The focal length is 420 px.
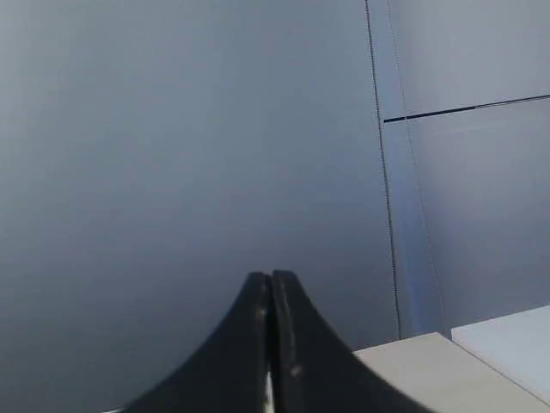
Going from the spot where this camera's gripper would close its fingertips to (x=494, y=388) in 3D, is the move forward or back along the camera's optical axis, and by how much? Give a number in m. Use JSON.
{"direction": "forward", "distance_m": 0.434}

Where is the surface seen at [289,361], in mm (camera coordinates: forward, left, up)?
(75, -3, -31)

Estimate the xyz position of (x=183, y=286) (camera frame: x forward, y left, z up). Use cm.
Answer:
(80.9, 17.2, -18.6)

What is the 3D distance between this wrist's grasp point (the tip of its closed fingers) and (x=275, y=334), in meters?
0.02

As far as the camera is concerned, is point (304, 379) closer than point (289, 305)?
Yes

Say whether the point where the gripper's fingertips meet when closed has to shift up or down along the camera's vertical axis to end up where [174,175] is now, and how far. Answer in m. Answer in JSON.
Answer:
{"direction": "up", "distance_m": 0.057}

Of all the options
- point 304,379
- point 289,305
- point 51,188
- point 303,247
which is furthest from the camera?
point 303,247

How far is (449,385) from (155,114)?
640 mm

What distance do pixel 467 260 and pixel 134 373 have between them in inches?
26.93

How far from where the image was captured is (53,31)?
749 mm

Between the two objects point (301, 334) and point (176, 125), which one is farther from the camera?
point (176, 125)

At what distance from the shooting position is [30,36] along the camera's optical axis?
74.3cm

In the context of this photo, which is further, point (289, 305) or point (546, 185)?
point (546, 185)

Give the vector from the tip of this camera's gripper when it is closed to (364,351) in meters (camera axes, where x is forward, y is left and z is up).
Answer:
(0.588, -0.151, -0.237)

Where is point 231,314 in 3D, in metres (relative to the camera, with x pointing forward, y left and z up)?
(0.091, 0.009, -0.027)

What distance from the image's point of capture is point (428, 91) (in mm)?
846

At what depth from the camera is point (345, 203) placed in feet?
2.81

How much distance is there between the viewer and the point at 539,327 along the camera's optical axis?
682 mm

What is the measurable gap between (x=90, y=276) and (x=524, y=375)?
0.71 m

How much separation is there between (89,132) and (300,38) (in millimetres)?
433

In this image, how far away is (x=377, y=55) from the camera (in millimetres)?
854

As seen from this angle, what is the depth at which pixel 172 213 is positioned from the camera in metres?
0.80

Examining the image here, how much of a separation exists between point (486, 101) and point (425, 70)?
128 mm

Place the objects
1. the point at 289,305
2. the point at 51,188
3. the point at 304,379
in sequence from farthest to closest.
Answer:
the point at 51,188 > the point at 289,305 > the point at 304,379

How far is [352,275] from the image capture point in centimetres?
86.8

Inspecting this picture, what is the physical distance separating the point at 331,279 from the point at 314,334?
0.80 metres

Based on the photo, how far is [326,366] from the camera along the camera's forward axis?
7.2cm
